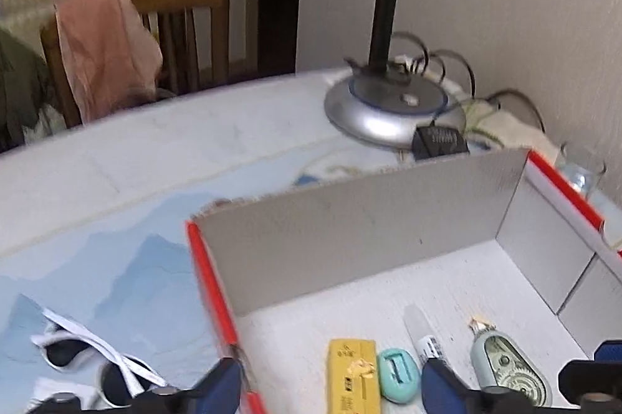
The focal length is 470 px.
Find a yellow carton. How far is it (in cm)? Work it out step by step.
Pixel: (352, 362)
Endpoints: (327, 395), (379, 394)
Size in the image = √((379 − 327)² + (395 − 394)²) = 52 px
True size ≈ 3.4 cm
Depth = focal length × true size ÷ size in the image = 470 × 3.4 ÷ 52 = 30.7 cm
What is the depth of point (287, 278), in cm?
35.5
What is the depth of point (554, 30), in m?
0.554
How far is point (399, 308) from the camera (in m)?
0.379
